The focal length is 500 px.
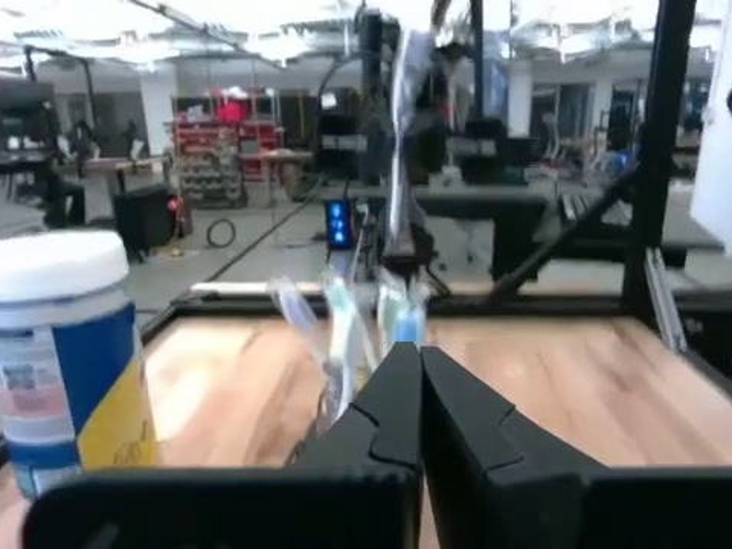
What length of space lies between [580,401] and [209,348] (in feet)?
1.568

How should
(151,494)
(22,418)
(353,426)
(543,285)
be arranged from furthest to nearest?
1. (543,285)
2. (22,418)
3. (353,426)
4. (151,494)

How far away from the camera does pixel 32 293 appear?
13.48 inches

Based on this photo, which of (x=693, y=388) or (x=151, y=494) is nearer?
(x=151, y=494)

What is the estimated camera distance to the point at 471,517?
0.067 m

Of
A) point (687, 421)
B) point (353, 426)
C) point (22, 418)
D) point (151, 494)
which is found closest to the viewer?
point (151, 494)

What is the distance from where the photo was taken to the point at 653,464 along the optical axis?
0.431 metres

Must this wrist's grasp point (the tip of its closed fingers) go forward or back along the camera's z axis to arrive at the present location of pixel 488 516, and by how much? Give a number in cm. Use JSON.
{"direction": "back", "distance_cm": 4.9}

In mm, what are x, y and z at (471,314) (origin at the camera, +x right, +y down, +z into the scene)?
(165, 63, 767)

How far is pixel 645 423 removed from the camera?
0.488m

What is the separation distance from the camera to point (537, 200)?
3.274 ft

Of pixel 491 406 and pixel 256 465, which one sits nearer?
pixel 491 406

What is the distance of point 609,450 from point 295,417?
309 mm

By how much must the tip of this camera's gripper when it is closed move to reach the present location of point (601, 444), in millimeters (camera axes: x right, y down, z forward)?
(211, 141, 350)

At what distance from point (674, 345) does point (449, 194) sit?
522 mm

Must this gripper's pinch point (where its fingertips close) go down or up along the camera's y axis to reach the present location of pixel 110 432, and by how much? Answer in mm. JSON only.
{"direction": "down", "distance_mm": 106}

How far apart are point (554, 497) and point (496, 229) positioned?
1023mm

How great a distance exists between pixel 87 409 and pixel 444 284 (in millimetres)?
573

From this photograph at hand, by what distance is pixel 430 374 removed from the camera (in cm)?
9.0

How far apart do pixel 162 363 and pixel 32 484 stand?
0.262 metres

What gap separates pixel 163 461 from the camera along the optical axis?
1.508 ft

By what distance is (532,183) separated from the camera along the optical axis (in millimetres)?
1100

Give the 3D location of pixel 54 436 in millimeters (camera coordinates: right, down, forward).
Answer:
(-238, 124, 375)

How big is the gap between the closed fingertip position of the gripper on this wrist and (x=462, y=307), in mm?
671

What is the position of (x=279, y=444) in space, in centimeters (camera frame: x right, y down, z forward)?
(-8.4, 16.6, 47.9)

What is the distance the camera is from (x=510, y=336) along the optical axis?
2.278 feet
